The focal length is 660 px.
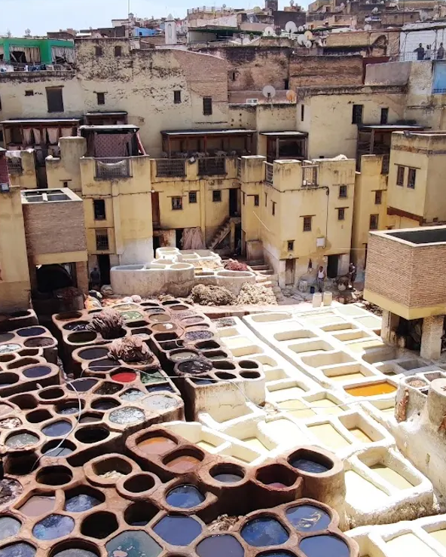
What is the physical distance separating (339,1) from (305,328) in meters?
60.7

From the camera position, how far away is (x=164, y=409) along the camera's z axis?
19.9m

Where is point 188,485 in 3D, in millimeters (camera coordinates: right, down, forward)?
(-879, 5295, 16593)

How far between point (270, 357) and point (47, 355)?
29.1 feet

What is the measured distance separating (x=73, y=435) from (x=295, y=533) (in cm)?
689

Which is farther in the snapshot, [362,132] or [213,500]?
[362,132]

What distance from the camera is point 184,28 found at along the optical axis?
59.3 metres

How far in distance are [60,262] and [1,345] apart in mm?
5429

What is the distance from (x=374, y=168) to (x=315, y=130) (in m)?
4.61

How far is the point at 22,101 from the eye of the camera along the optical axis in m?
38.9

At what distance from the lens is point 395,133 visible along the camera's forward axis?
113ft

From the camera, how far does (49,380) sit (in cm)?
2090

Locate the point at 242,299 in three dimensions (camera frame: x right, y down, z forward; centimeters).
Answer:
(99, 110, 3318)

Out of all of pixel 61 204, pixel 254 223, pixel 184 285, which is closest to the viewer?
pixel 61 204

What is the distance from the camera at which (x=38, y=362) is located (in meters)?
21.9

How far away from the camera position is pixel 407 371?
83.2 feet

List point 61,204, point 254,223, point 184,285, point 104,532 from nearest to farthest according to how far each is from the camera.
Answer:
1. point 104,532
2. point 61,204
3. point 184,285
4. point 254,223

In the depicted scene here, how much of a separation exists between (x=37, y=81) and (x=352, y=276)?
21676mm

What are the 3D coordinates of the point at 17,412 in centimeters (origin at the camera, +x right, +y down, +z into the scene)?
(-604, 393, 1901)

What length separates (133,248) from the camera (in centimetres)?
3436

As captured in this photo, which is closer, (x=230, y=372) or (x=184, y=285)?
(x=230, y=372)

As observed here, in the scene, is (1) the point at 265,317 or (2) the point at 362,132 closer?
(1) the point at 265,317

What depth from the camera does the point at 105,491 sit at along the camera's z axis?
16.0 m
